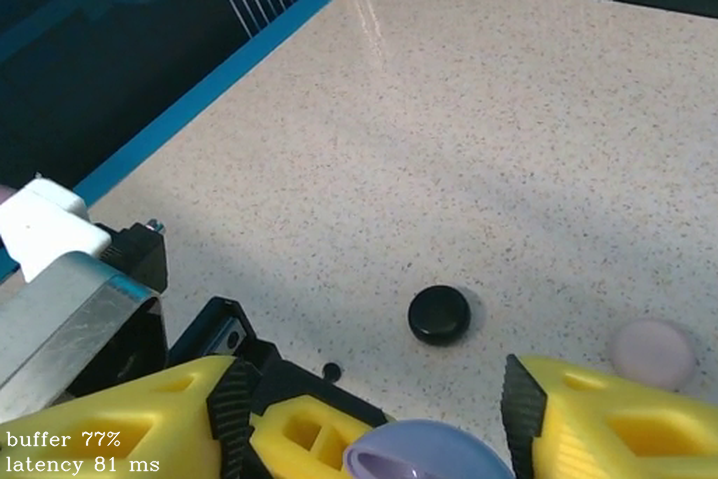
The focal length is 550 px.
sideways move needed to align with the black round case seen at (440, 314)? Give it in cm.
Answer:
Right 5.4 centimeters.
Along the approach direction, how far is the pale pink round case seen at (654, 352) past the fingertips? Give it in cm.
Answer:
Around 20.5 centimeters.
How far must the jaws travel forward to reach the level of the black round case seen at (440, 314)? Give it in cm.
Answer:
Around 26.4 centimeters.
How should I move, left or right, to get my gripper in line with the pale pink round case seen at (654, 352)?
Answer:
Right.
